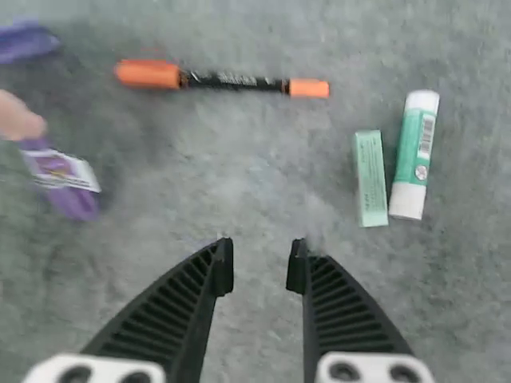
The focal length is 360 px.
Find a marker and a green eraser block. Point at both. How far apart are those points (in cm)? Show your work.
Marker: pixel (220, 79), depth ≈ 25.5 cm
Green eraser block: pixel (368, 177), depth ≈ 23.7 cm
Gap in the image plane ≈ 12.2 cm
Depth gap = 25.5 - 23.7 = 1.8 cm
Distance = sqrt(gap in the image plane^2 + depth gap^2) = sqrt(12.2^2 + 1.8^2) = 12.3 cm
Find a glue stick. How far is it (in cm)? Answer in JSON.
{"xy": [414, 154], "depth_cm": 23.0}
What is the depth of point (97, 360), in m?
0.073
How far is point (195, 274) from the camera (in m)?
0.113
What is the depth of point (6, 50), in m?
0.247
